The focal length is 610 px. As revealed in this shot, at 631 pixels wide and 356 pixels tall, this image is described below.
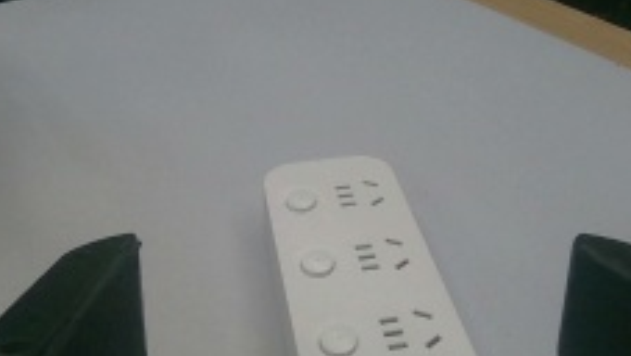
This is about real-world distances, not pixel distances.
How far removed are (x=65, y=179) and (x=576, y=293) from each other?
323 mm

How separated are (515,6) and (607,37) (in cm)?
8.6

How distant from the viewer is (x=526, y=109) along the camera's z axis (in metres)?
0.424

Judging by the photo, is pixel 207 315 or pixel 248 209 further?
pixel 248 209

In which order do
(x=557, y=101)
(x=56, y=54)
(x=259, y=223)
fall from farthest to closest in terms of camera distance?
(x=56, y=54)
(x=557, y=101)
(x=259, y=223)

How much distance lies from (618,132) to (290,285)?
0.266 metres

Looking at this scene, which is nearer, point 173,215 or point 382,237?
point 382,237

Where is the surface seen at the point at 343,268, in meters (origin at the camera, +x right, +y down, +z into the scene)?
(0.012, 0.040, 0.263)

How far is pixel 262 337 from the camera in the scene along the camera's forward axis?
27.1 cm

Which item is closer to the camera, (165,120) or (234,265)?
(234,265)

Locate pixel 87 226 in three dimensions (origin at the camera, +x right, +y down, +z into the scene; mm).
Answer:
(-125, 27, 324)

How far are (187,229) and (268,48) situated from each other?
0.211 metres

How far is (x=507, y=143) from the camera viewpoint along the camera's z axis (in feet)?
1.291

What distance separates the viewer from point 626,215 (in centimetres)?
34.3

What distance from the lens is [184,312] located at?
0.280 metres

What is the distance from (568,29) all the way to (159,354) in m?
0.440

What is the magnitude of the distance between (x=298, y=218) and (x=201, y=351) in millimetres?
76

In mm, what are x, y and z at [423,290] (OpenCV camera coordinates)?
(45, 47, 253)

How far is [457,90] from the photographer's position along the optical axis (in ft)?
1.451

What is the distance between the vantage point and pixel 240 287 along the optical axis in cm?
29.4

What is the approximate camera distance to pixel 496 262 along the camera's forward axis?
12.23 inches

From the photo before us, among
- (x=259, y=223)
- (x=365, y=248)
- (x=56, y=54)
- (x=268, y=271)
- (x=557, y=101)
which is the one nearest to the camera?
(x=365, y=248)

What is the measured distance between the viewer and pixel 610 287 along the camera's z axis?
0.087 meters
